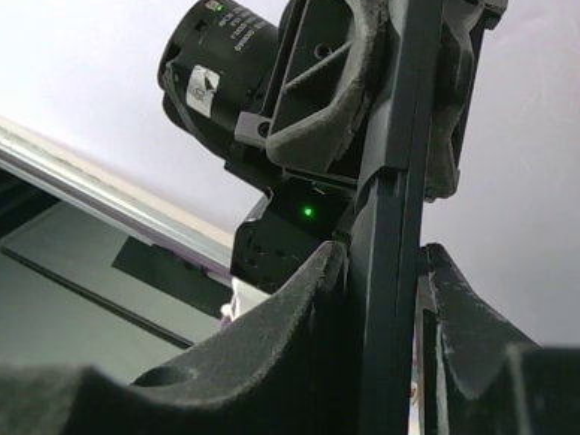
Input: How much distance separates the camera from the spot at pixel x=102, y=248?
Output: 3.663 m
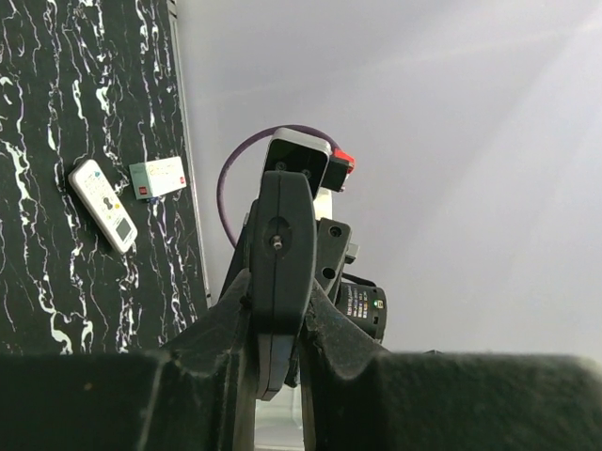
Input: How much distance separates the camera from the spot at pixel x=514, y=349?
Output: 0.772 m
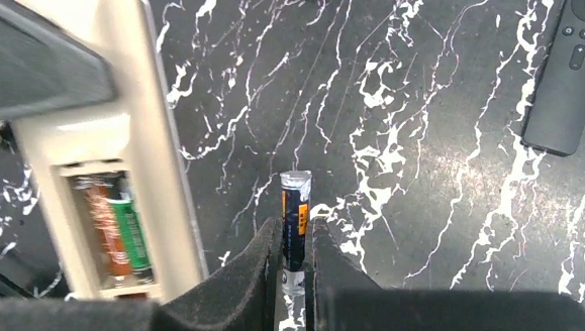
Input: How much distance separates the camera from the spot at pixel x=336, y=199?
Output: 0.375 m
